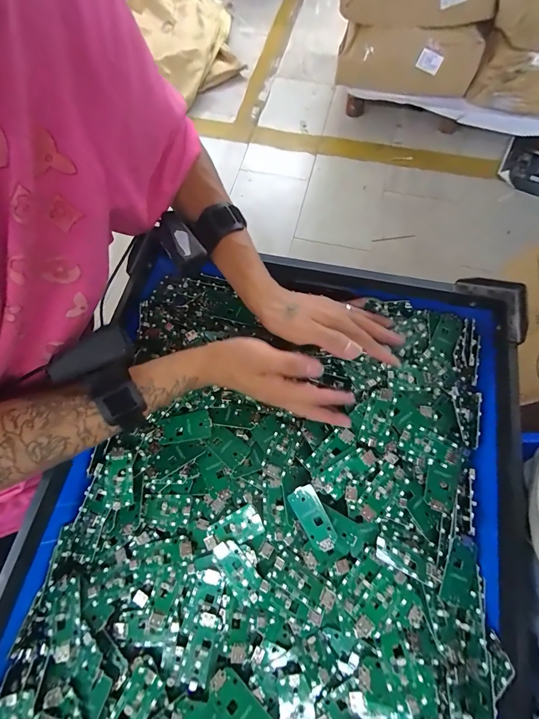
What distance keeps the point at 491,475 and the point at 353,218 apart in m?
1.205

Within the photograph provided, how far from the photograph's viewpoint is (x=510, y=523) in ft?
0.958

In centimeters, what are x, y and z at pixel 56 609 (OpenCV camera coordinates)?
(-20.7, 24.4, 29.9)

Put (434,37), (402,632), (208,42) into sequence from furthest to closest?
(208,42) > (434,37) > (402,632)

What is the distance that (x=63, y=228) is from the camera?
23.3cm

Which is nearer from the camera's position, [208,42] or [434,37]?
[434,37]

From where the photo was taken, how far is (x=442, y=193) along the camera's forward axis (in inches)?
49.31

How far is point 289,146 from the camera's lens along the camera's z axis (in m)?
1.392

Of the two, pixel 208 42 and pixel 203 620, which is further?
pixel 208 42

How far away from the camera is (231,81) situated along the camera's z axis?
5.024ft

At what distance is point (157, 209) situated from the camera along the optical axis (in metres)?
0.325

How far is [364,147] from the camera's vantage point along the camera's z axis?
4.393 ft

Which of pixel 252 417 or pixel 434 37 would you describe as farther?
pixel 434 37

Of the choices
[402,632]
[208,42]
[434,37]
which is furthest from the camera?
[208,42]

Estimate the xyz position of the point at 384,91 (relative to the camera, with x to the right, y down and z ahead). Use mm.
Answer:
(456, -1057, 1248)

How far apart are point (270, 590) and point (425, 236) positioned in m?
1.329

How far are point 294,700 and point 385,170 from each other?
5.009 feet

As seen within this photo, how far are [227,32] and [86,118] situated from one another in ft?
6.665

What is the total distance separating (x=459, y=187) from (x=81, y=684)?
5.401 ft

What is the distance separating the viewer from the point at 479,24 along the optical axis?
1076 mm

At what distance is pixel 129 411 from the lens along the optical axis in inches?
10.80

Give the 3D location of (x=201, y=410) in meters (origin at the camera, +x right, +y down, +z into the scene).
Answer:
(-0.081, 0.062, 0.371)

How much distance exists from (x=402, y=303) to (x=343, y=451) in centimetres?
19.5
